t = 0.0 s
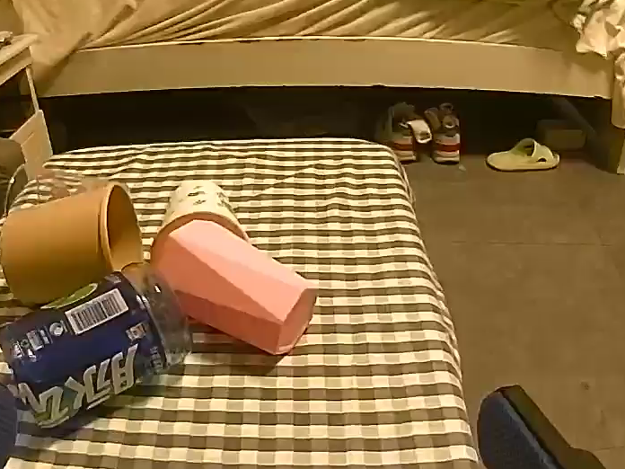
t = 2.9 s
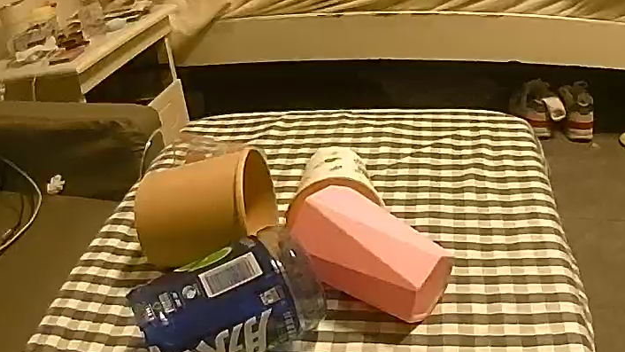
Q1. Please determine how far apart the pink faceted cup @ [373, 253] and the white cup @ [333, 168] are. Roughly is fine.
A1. 9 cm

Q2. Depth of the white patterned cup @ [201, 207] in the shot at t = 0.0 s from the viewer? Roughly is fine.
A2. Roughly 39 cm from the viewpoint.

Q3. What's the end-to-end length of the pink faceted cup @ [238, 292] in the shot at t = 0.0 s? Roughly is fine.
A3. Somewhere around 11 cm.

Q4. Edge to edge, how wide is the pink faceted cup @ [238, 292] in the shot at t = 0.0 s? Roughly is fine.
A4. 6 cm wide.

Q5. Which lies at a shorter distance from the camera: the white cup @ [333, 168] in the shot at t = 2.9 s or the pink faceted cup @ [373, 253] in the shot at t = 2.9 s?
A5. That would be the pink faceted cup.

